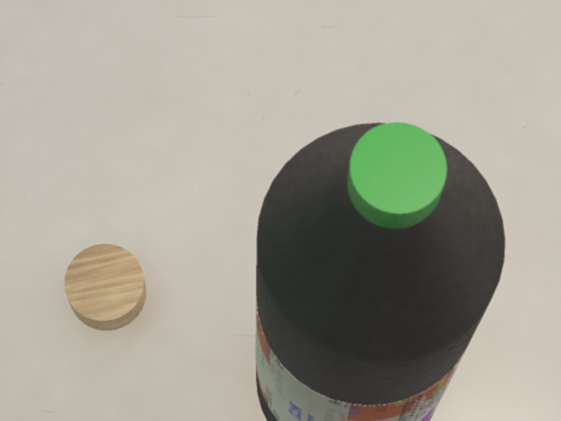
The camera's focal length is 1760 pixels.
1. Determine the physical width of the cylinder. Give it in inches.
1.5
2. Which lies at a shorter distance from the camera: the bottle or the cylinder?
bottle
